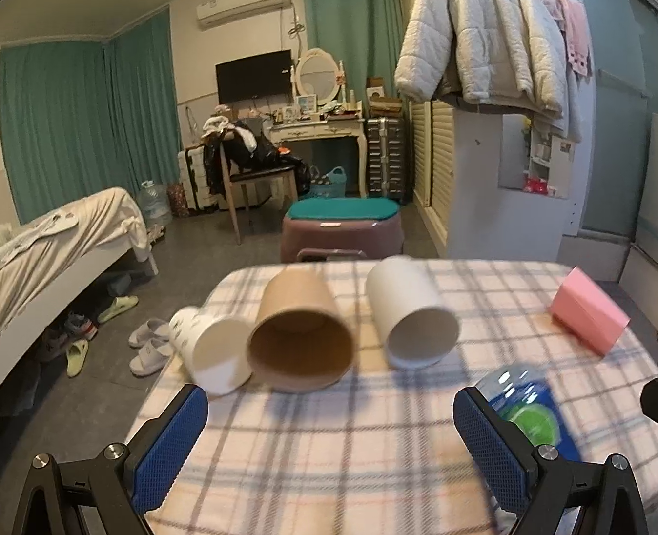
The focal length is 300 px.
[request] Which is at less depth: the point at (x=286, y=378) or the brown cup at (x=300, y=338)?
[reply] the point at (x=286, y=378)
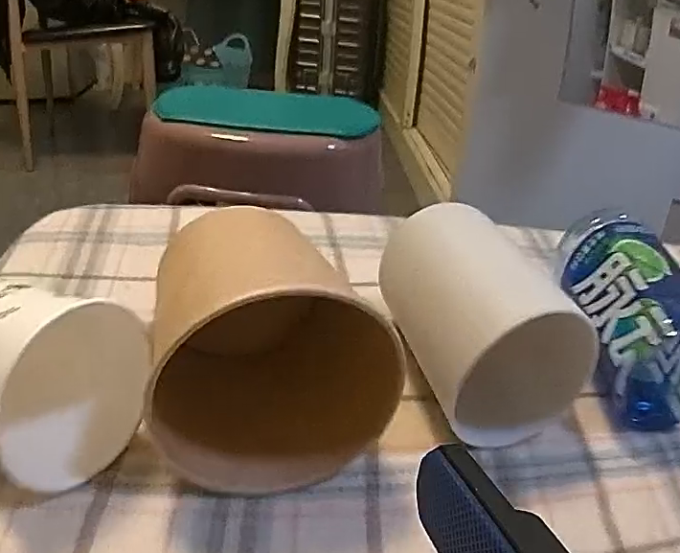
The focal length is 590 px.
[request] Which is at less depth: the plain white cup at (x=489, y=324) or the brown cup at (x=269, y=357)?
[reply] the plain white cup
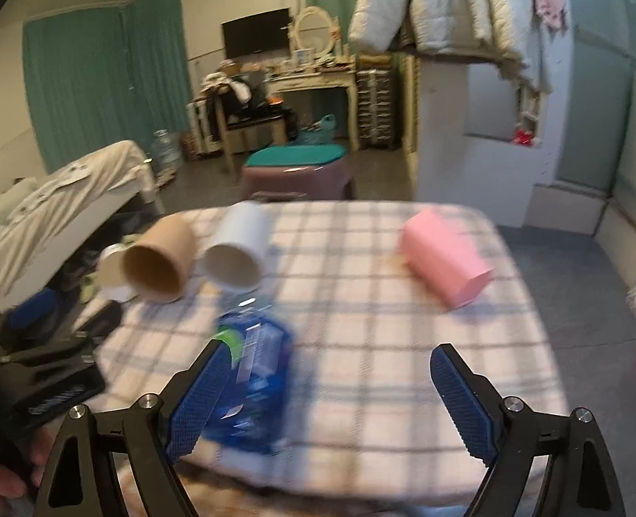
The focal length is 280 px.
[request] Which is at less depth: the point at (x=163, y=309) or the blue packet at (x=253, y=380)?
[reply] the blue packet at (x=253, y=380)
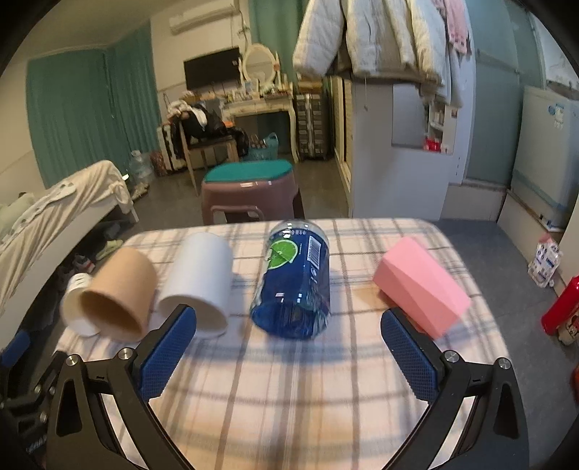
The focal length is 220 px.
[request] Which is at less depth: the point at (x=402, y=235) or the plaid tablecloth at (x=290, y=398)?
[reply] the plaid tablecloth at (x=290, y=398)
